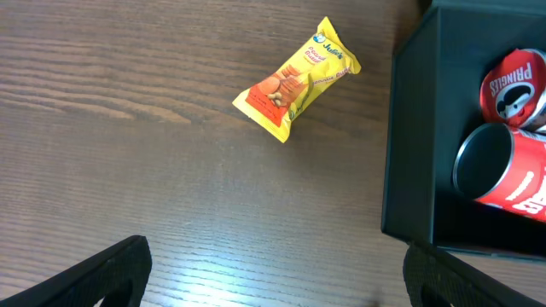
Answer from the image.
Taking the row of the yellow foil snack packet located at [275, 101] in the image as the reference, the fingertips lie below it.
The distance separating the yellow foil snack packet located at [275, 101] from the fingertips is 7.0 inches.
